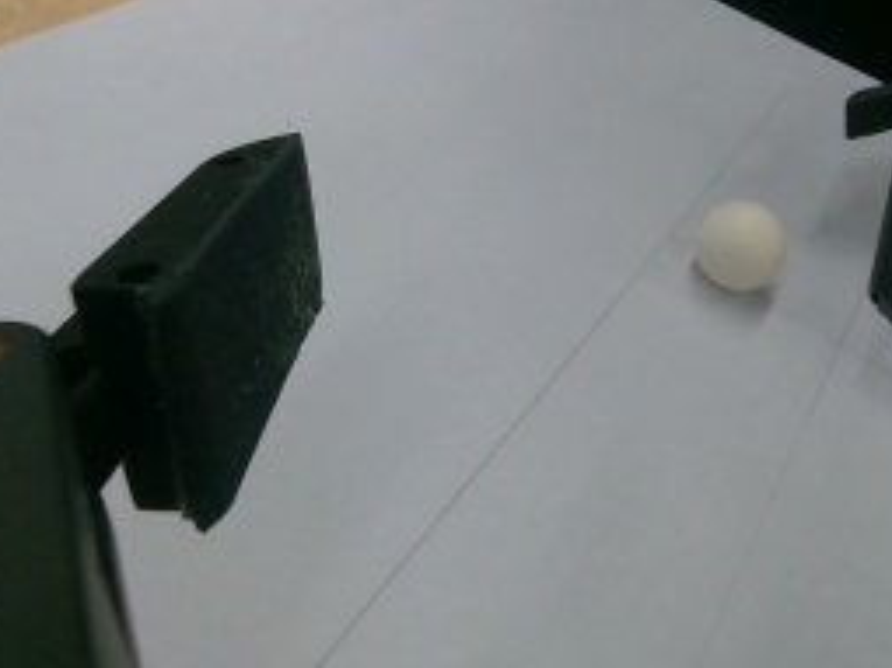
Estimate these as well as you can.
Not the length, the width: how wide is the ball?
A: 0.8 inches B: 1.6 inches
B: 1.6 inches
what is distance of the ball to the camera
A: 12.8 inches B: 6.3 inches
A: 12.8 inches
